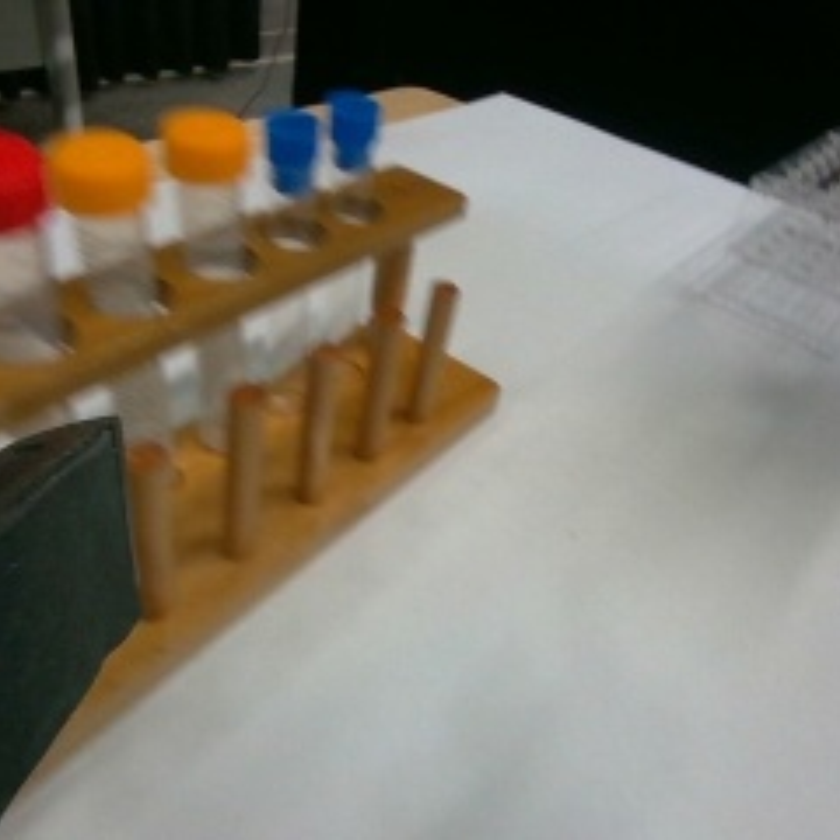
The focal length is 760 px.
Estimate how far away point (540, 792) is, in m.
0.200
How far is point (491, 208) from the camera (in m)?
0.494
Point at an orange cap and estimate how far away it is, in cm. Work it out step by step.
Pixel: (208, 145)
Opposite edges: (166, 147), (250, 147)
Size in the image = 250 − 166 = 84 px
Physical size ≈ 2.0 cm
Distance = focal length × physical size / size in the image = 760 × 2.0 / 84 = 18.1 cm
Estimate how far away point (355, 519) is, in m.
0.260
